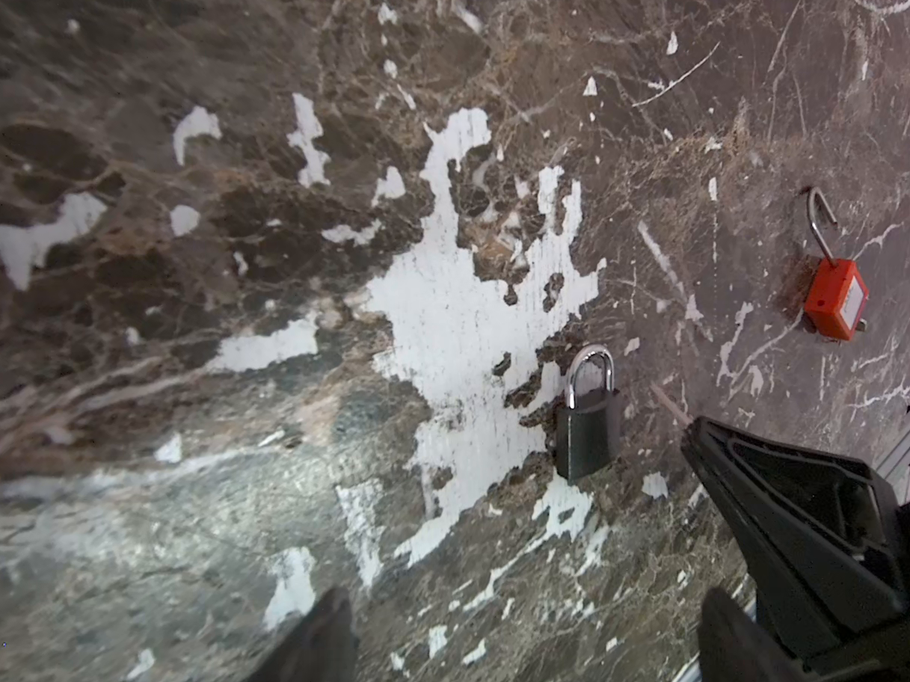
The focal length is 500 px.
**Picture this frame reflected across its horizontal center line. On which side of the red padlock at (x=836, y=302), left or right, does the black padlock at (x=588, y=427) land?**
Left.

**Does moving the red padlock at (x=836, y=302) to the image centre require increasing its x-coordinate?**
No.

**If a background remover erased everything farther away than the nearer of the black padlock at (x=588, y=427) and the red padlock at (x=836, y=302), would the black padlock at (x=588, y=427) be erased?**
No.

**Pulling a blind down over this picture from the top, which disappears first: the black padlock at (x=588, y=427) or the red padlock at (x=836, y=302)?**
The red padlock.

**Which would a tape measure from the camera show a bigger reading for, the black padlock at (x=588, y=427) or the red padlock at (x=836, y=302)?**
The red padlock.

